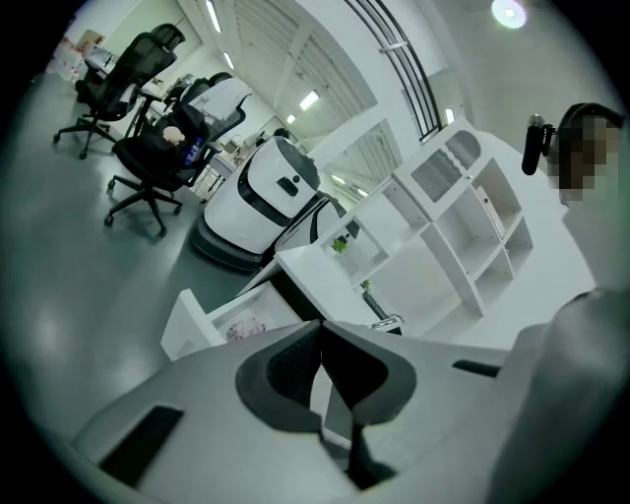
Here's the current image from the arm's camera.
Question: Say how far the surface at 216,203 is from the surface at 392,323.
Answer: 1201 millimeters.

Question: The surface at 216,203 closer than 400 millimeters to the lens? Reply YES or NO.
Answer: NO.

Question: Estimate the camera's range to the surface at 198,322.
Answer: 133 millimeters.

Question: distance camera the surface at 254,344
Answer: 71 millimeters.

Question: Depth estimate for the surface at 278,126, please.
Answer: 4646 millimeters.

